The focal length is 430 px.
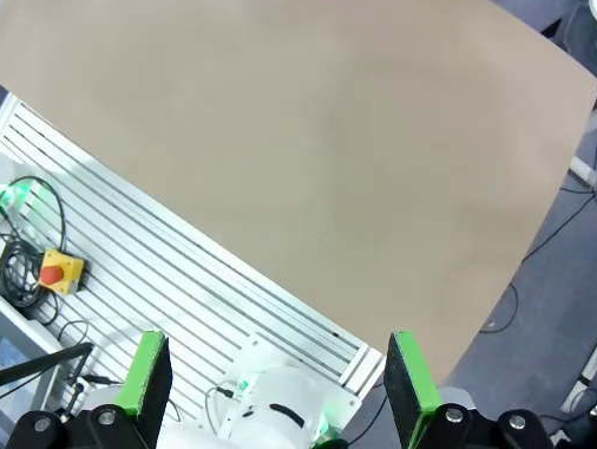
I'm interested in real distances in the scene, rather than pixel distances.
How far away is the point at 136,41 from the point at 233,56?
0.19 m

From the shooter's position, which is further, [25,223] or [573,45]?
[573,45]

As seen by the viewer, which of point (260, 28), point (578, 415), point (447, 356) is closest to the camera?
point (447, 356)

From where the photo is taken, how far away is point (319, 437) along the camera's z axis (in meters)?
0.70

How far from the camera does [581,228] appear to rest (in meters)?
1.42

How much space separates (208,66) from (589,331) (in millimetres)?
1663

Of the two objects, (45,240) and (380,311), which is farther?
(45,240)

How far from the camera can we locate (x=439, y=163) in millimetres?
617

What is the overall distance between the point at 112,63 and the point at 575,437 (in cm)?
202.1

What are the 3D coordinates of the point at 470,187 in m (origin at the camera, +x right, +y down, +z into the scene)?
(0.261, -0.056, 0.611)

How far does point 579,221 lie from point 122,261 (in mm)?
1589

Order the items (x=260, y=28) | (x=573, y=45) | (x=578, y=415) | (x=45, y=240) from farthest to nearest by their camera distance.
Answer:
(x=578, y=415), (x=573, y=45), (x=45, y=240), (x=260, y=28)

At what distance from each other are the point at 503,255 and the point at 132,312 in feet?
2.25

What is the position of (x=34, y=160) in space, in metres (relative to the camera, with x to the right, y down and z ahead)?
(-0.600, -0.147, 0.838)

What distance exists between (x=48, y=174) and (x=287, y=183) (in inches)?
22.48

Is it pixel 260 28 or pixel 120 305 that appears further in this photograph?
pixel 120 305

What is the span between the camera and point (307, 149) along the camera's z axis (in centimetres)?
63.7

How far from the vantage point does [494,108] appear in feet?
2.01

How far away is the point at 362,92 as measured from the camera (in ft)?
2.07

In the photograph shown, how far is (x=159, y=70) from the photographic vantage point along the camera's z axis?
667 mm

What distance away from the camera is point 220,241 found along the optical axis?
641 millimetres

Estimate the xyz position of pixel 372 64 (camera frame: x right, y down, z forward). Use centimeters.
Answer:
(11.7, -25.0, 63.3)

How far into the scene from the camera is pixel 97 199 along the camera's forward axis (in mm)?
814
